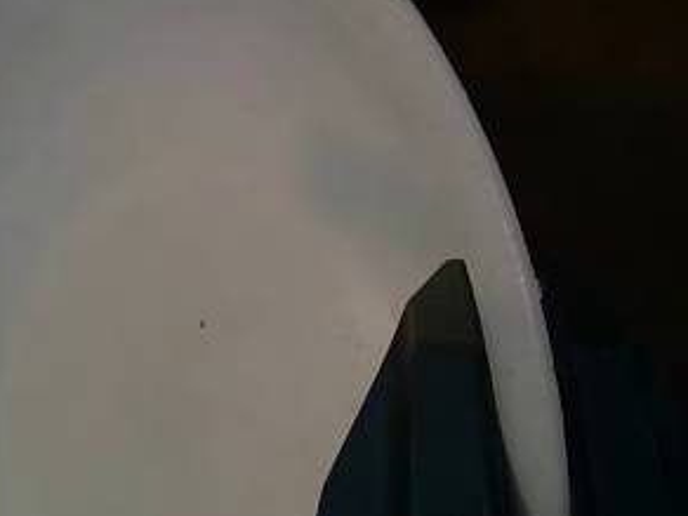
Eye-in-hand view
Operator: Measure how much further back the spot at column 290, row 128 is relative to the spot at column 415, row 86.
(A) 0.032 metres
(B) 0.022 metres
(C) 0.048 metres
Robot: (C) 0.048 metres
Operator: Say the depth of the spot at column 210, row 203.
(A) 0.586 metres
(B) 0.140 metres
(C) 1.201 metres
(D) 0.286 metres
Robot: (B) 0.140 metres
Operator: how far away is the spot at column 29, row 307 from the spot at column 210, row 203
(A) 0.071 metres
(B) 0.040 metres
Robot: (B) 0.040 metres
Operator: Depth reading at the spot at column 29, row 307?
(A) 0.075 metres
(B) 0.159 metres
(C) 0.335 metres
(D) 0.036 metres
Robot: (B) 0.159 metres
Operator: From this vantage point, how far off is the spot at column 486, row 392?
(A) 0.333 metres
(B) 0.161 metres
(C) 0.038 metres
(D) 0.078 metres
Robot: (D) 0.078 metres
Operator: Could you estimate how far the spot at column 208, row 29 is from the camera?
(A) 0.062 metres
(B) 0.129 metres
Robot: (B) 0.129 metres
